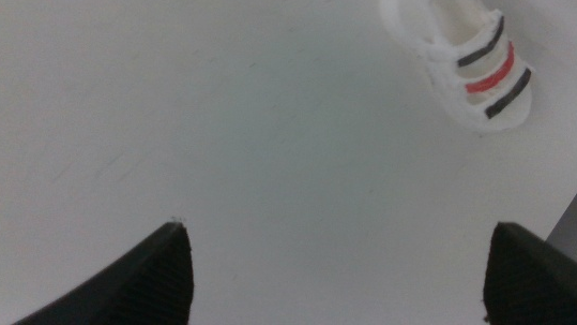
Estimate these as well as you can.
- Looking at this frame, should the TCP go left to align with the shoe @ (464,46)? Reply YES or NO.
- NO.
